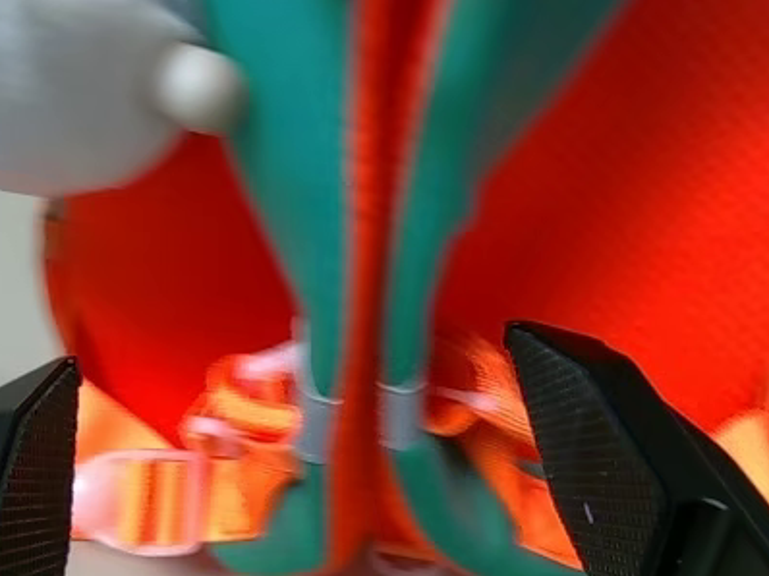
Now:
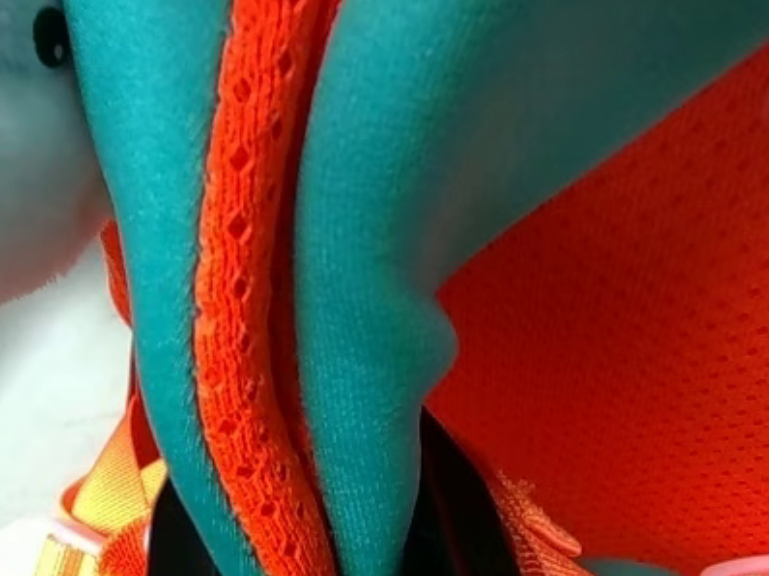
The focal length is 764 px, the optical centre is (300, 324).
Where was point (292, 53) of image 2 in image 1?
moved
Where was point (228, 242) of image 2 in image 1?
moved
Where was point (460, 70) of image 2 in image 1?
moved
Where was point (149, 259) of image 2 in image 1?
moved
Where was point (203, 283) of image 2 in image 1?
moved
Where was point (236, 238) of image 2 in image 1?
moved
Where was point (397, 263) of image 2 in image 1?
moved
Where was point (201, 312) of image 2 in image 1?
moved
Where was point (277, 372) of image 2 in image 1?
moved
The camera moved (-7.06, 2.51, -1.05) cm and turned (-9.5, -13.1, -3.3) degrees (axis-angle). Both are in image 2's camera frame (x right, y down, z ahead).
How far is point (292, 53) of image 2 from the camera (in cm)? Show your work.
Same point in image 1: it moved, so can't triangulate
Depth by eye ≈ 6.3 cm
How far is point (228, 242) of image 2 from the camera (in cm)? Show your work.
Same point in image 1: it moved, so can't triangulate
Depth by eye ≈ 6.8 cm
